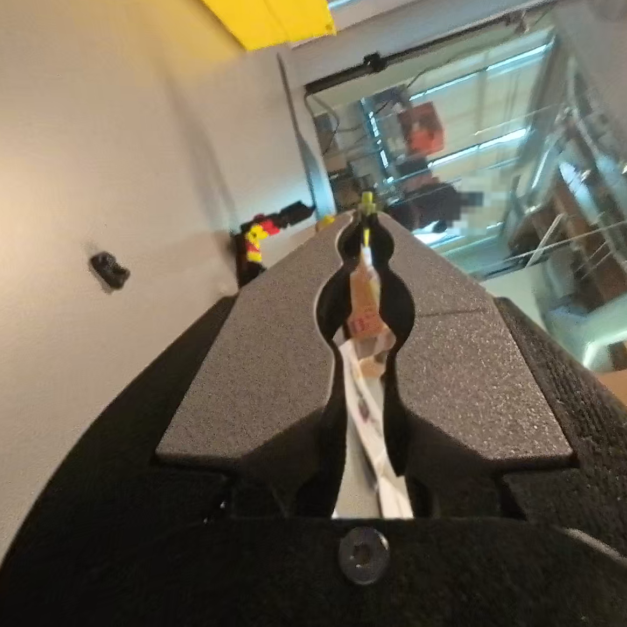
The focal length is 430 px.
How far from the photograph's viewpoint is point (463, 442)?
0.067 m

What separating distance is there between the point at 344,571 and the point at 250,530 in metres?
0.012

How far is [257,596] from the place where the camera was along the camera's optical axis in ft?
0.173

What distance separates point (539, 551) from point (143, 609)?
44 mm

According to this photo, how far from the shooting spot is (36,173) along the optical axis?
154 millimetres

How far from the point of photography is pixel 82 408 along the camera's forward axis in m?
0.151

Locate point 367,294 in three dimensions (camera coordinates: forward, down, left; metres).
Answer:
(0.537, -0.028, -0.073)

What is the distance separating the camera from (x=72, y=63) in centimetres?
18.6

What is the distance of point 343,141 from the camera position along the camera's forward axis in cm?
450.4

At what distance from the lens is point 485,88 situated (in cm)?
432.2

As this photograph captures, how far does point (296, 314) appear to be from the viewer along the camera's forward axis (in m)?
0.094

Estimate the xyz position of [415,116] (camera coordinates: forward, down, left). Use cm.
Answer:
(384.3, -191.0, -101.1)

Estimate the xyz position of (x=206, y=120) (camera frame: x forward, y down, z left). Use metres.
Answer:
(0.306, -0.140, 0.073)

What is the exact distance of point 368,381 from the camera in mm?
595
